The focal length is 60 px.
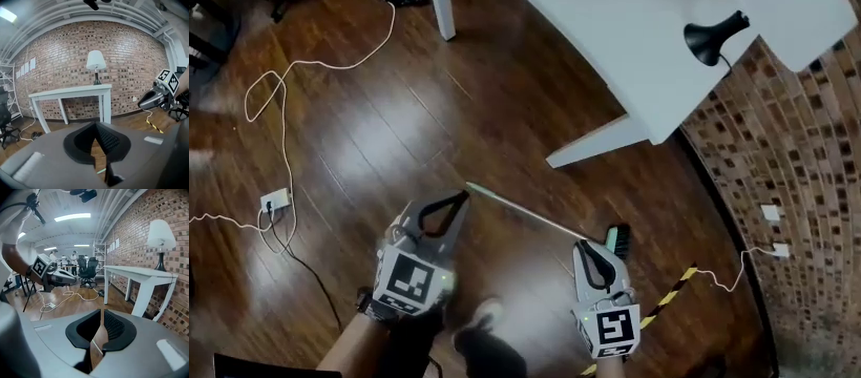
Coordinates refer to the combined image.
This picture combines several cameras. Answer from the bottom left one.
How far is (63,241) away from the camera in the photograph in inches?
144.69

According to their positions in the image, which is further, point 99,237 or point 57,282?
point 99,237

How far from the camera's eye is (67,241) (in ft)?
12.260

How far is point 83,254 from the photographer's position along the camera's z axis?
491.4 cm

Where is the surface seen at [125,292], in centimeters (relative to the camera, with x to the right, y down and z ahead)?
(76.1, 22.8, 122.2)

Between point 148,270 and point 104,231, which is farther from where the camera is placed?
point 104,231

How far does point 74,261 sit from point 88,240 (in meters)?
2.320

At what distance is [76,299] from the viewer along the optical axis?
1.277 m

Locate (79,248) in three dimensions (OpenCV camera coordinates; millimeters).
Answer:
(-1467, -3224, 4660)

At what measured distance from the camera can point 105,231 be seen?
93.38 inches

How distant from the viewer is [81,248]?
4.676m

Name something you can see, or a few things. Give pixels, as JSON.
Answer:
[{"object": "stick", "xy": [97, 346]}]

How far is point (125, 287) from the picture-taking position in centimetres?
122.1

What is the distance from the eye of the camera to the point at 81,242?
4072mm

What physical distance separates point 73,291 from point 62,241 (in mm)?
4661

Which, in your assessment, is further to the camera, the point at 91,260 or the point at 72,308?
the point at 91,260

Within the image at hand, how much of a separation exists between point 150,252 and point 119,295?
118.5 cm

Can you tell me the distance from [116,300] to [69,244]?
569.4cm
